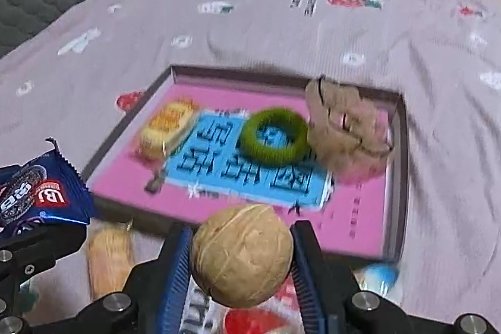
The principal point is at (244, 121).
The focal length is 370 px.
Operator: Give the position of the small yellow snack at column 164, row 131 in the camera frame (x forward, y right, z down), in mm.
Robot: (383, -83, -7)
